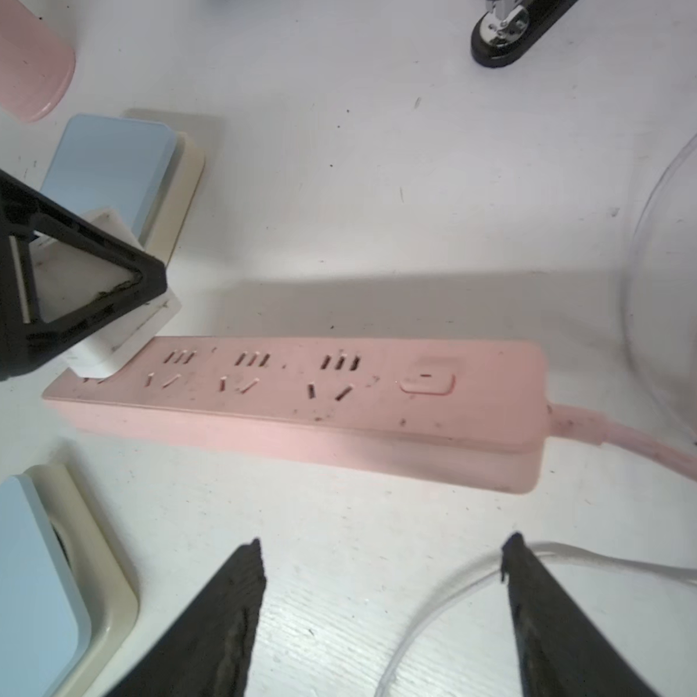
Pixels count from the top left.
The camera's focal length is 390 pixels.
From where the fingers are now, what move reaches the pink power strip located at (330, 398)? Give all three directions. Answer in centimetres. Use a full sentence. To bring the fingertips to the pink power strip, the gripper must move 1.8cm left, 0.8cm up and 5.8cm forward.
How much distance separates the camera from the white charger adapter, in centimetres? Use a full sentence. The white charger adapter sits 18.3cm from the camera.
what sideways move puts the gripper in line with the white charger adapter, in centimetres? Use a full sentence. The off-center distance of the white charger adapter from the gripper centerline is 12.3cm left.
vertical distance from gripper axis to the white charger adapter (tool frame), in centimetres? Use a full sentence. To line the gripper up with the white charger adapter in its own frame, it must move 0.7cm up.
